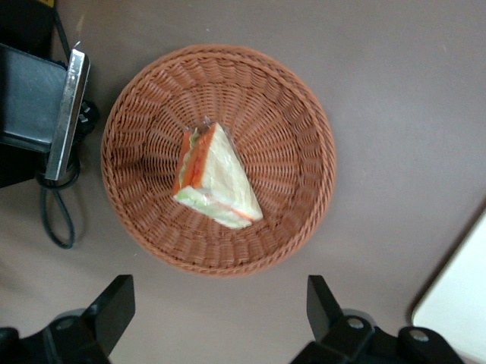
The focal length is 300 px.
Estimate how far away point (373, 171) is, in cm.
41.2
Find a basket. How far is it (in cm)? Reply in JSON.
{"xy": [292, 136], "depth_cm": 39.2}
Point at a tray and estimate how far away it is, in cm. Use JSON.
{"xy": [459, 299], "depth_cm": 45.1}
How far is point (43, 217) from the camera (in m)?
0.446
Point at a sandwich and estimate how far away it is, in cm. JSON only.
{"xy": [216, 179], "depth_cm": 30.8}
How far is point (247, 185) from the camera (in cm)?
36.9
